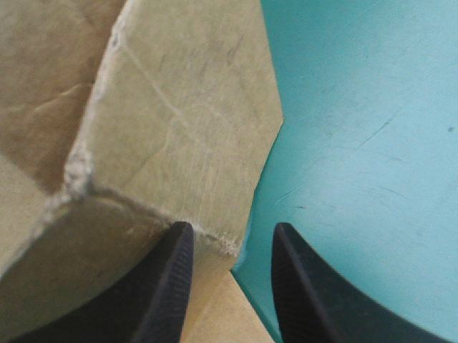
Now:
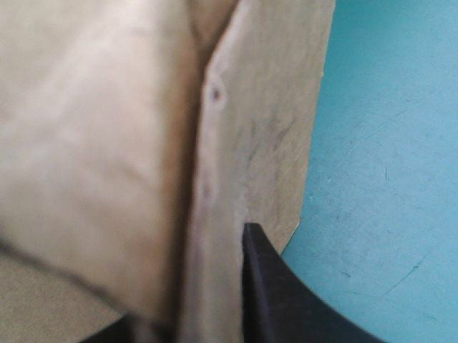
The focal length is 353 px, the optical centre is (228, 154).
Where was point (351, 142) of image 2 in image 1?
[336, 28]
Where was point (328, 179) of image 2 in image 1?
[317, 61]
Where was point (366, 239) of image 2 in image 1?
[346, 106]
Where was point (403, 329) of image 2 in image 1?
[373, 169]
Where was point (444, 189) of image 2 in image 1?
[413, 59]
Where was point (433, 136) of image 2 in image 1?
[407, 16]
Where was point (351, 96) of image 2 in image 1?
out of view
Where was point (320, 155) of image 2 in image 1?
[310, 41]
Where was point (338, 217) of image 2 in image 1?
[324, 91]
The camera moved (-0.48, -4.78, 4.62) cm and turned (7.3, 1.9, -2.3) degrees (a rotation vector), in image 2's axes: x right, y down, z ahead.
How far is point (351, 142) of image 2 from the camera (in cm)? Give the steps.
Same point in image 1: (336, 28)
Lens distortion: small
With the camera's turn undone = (336, 28) rotated by (-7.3, -1.9, 2.3) degrees = (324, 82)
Disparity in y = 82 - 142 = -60 px
Pixels from centre = 82 - 154 = -72 px
Depth = (focal length * move down - pixels from centre * move ahead) / disparity = (353 * (-4.78) - (-72) * 4.62) / (-60) = (-1687.34 - (-332.64)) / (-60) = -1354.7 / (-60) = 22.6 cm
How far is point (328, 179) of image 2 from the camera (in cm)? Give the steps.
Same point in image 1: (317, 61)
Lens distortion: small
With the camera's turn undone = (317, 61) rotated by (-7.3, -1.9, 2.3) degrees = (305, 112)
Disparity in y = 112 - 179 = -67 px
Pixels from centre = 112 - 154 = -42 px
Depth = (focal length * move down - pixels from centre * move ahead) / disparity = (353 * (-4.78) - (-42) * 4.62) / (-67) = (-1687.34 - (-194.04)) / (-67) = -1493.3 / (-67) = 22.3 cm
